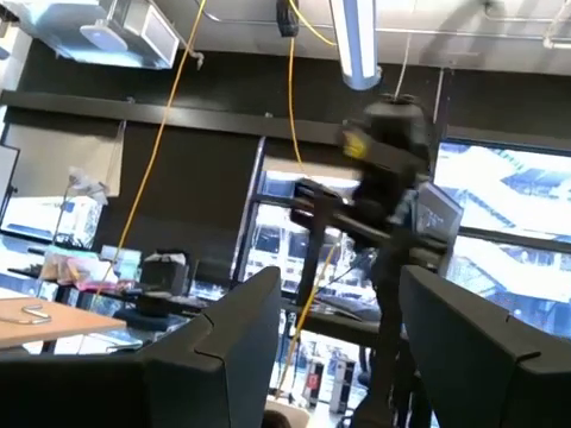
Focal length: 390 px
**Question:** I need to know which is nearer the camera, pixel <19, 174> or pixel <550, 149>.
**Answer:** pixel <550, 149>

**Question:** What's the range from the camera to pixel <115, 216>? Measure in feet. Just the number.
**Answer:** 11.7

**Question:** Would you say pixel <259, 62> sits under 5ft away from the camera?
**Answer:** no

